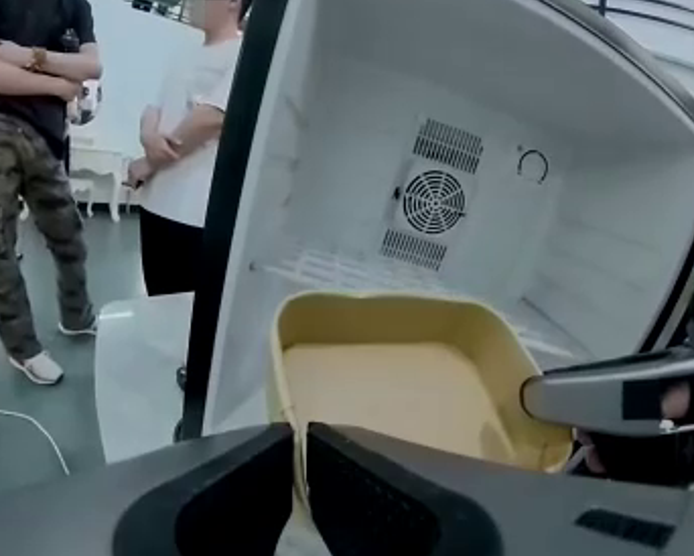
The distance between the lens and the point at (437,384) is 180 millimetres.
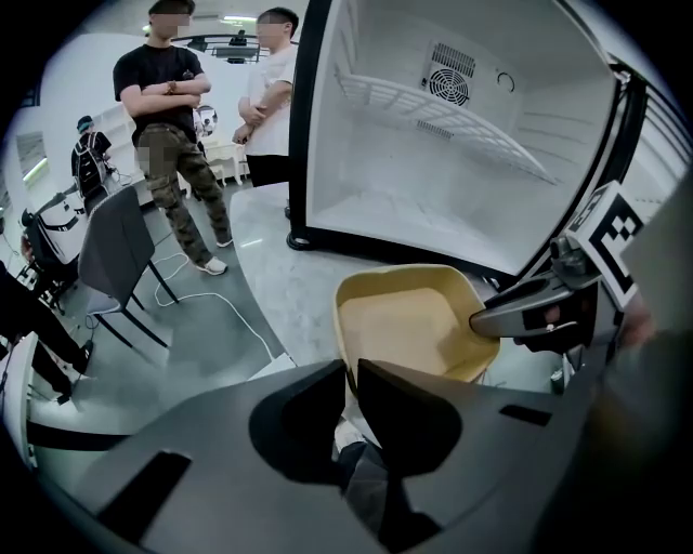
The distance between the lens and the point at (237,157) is 2155 millimetres.
